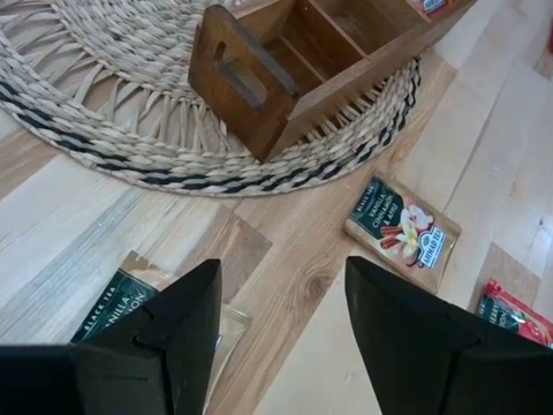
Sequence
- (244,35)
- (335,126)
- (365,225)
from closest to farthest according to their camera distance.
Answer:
1. (244,35)
2. (365,225)
3. (335,126)

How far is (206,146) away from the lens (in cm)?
23.6

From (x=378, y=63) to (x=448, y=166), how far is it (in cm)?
10.7

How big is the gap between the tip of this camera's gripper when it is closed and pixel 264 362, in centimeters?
11.2

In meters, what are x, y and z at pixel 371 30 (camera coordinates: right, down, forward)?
(0.075, -0.140, 0.302)

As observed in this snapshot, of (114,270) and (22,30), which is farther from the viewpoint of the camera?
(22,30)

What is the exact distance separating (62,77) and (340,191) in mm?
193

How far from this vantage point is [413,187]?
284mm

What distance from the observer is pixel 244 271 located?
217mm

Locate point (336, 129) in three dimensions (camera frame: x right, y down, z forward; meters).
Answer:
(0.043, -0.057, 0.276)

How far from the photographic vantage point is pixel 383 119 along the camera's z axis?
29.4 centimetres

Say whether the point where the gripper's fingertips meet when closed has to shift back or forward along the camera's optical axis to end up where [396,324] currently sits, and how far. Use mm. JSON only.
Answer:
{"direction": "back", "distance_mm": 33}

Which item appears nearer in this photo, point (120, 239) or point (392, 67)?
point (120, 239)

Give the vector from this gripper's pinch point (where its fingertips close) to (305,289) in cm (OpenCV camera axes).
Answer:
(1.4, 2.9, 11.5)

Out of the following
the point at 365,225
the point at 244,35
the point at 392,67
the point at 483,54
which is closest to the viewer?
the point at 244,35

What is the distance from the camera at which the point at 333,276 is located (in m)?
0.234

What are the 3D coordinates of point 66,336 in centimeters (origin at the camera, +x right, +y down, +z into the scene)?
(-10.2, 6.3, 17.4)

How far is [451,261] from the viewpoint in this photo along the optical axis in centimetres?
26.9

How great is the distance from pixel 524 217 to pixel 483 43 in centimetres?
19.1

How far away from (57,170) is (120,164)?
34 mm

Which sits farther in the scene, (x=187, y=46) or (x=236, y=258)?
(x=187, y=46)

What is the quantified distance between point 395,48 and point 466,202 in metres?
0.127

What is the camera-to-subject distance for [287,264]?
8.96 inches

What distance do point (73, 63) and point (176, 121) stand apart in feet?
0.244

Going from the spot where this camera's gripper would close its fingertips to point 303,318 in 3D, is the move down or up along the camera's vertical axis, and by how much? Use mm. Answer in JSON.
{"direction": "down", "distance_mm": 44}

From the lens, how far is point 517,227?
0.994ft

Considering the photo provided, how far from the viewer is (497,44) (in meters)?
0.396
